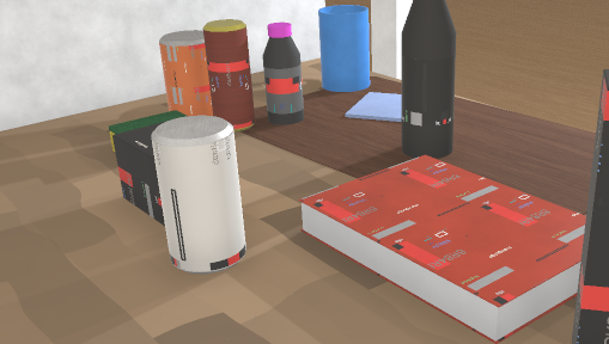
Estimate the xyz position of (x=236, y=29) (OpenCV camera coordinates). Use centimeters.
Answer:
(-8.2, -17.3, 91.0)

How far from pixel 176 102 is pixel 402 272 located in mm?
508

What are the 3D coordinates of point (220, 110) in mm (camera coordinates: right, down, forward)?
(-105, -78, 948)

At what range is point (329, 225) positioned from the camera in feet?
2.14

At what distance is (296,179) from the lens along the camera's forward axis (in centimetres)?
80.8

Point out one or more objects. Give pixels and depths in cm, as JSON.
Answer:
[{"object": "mug", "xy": [345, 48], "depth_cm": 107.1}, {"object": "can", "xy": [200, 192], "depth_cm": 59.9}, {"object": "bottle", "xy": [282, 77], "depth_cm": 94.9}]

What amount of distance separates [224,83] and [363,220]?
1.197ft

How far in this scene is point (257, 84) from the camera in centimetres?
116.2

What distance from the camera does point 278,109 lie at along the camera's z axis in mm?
967

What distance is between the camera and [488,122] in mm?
942

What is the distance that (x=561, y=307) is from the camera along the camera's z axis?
0.55m

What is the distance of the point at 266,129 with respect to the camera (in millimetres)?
961

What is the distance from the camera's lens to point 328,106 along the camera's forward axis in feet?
3.40
